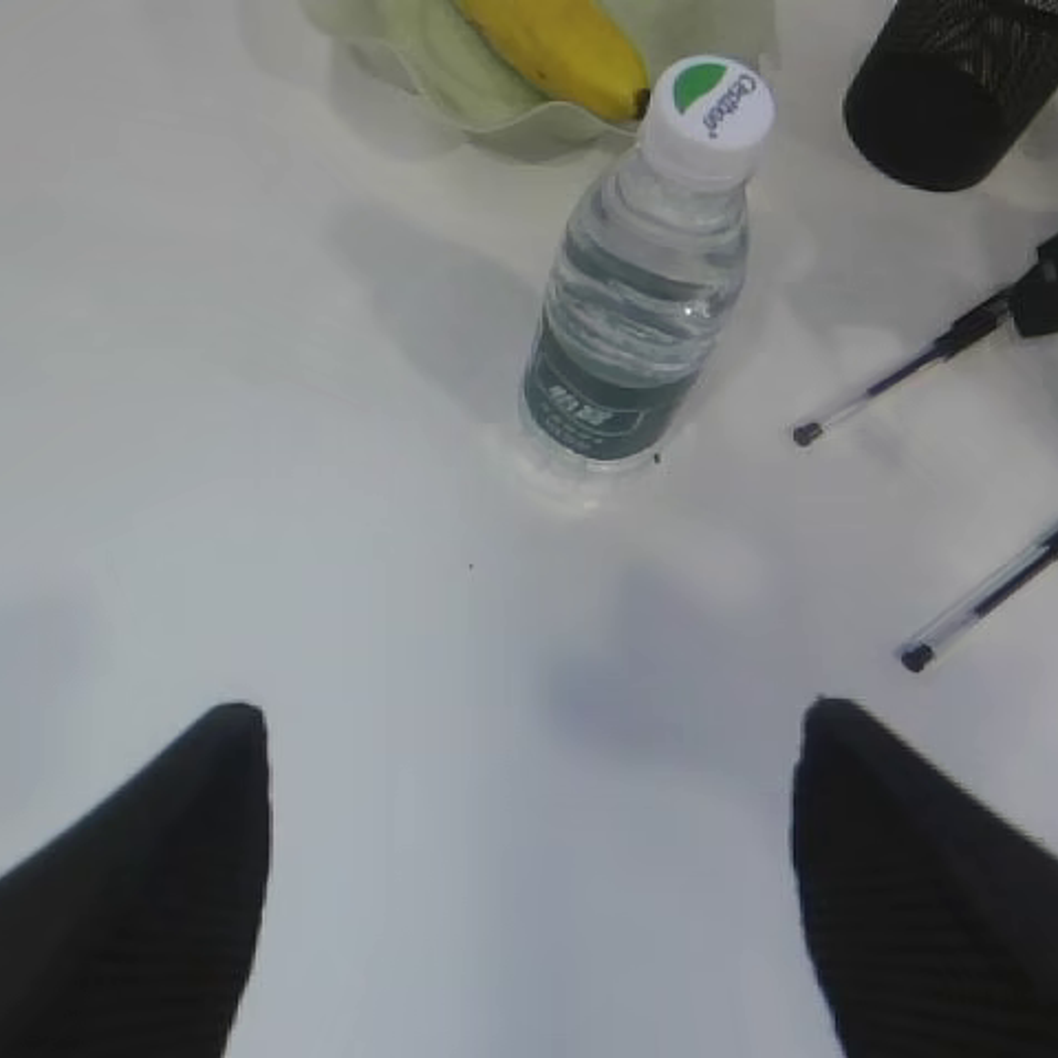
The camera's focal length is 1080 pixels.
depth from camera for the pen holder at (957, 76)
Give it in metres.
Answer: Roughly 0.458 m.
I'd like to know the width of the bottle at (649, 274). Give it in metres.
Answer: Roughly 0.057 m.
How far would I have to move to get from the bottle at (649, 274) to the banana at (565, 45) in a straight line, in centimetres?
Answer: Roughly 18.1 cm.
